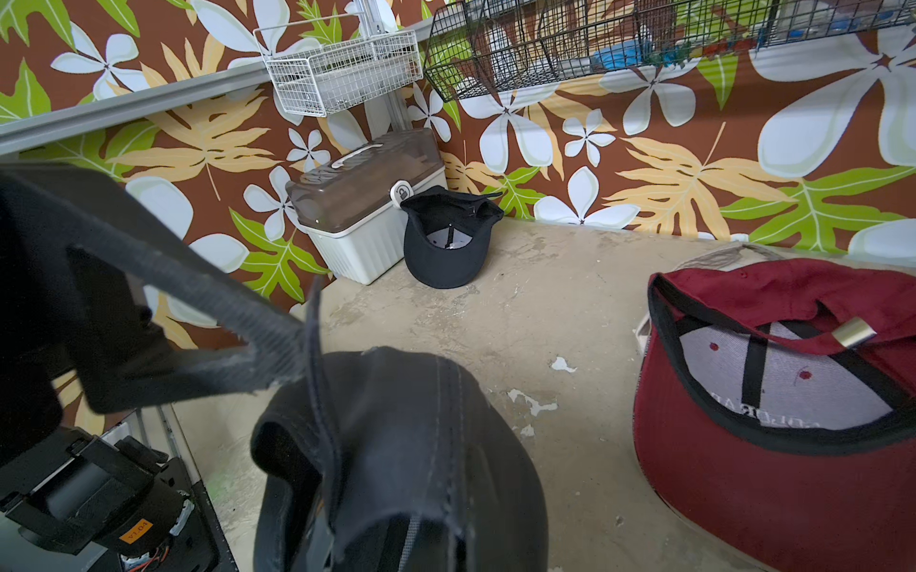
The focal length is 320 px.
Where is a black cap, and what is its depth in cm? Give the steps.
Pixel: (450, 219)
Endpoints: (436, 288), (455, 192)
Apparent span = sqrt((455 - 436)^2 + (288 - 192)^2) = 98 px
Actual span: about 21.1 cm
Distance from the camera = focal length * actual span / apparent span = 320 * 21.1 / 98 = 68.9 cm
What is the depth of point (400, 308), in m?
0.61
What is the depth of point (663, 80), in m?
0.49
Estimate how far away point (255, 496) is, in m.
0.40
